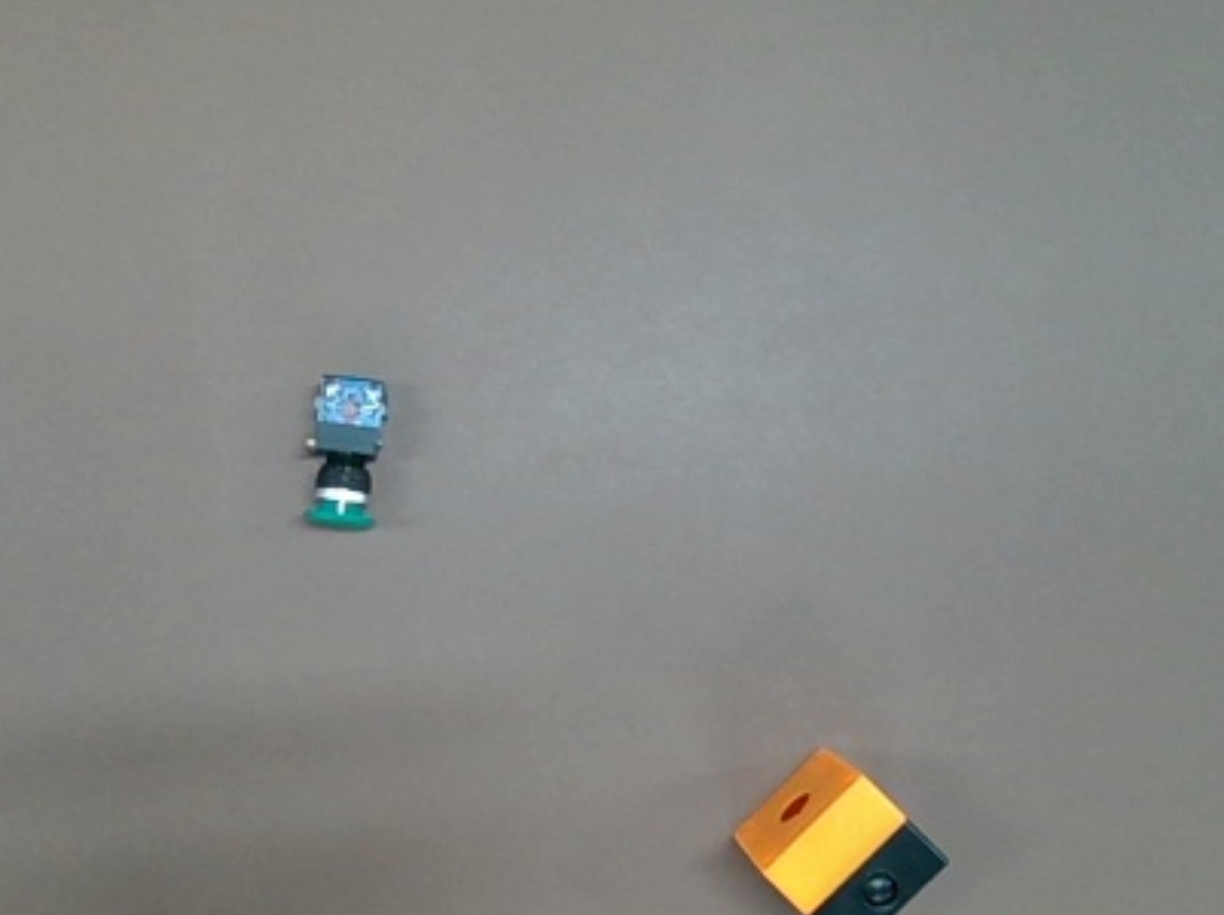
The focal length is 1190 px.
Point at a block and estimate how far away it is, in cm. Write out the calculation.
Position in the image: (831, 843)
Edges: (779, 789), (898, 908)
Apparent span = √((898 − 779)² + (908 − 789)²) = 168 px
Real span ≈ 8.7 cm
Distance = focal length × real span ÷ apparent span = 1190 × 8.7 ÷ 168 = 61.6 cm
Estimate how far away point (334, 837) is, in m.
0.672
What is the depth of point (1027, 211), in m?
0.639
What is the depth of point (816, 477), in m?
0.653
